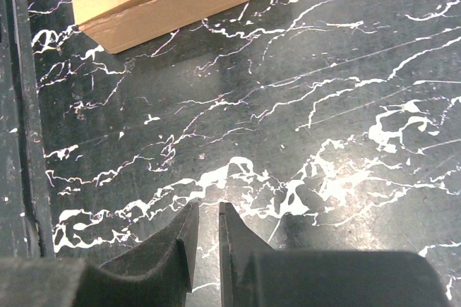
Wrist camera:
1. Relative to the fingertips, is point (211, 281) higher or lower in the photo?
lower
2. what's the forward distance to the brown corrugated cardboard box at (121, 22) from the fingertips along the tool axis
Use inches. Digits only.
7.4
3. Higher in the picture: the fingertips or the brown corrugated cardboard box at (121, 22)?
the brown corrugated cardboard box at (121, 22)
